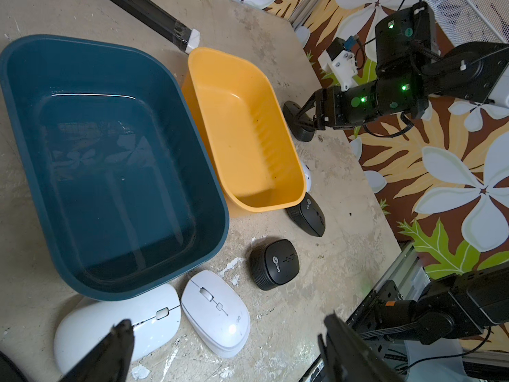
**Which edge of the photo, right or left, is the dark blue plastic tub located at (127,193) farther from?**
Right.

**Pulling the dark blue plastic tub located at (127,193) to centre it in the picture: is the leading edge its left or right side?**
Right.

